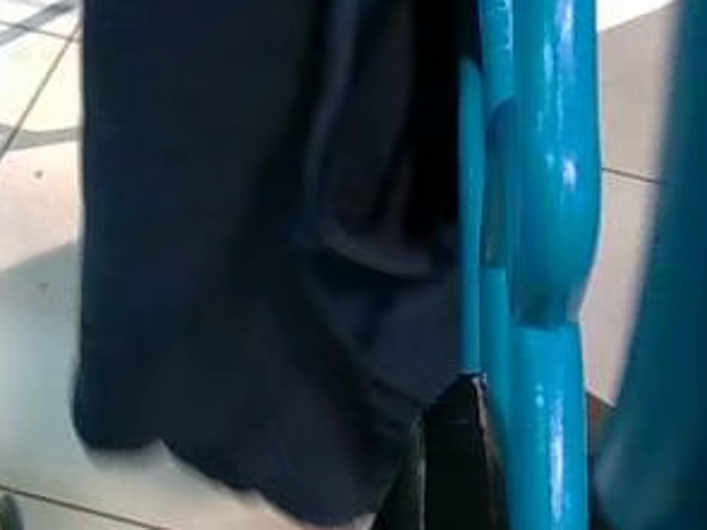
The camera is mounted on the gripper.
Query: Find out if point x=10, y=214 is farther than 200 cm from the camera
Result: no
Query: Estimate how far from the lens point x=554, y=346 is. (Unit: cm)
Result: 7.3 cm
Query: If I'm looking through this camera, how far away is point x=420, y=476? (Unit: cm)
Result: 8.0 cm
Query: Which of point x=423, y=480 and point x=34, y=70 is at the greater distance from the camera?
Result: point x=34, y=70
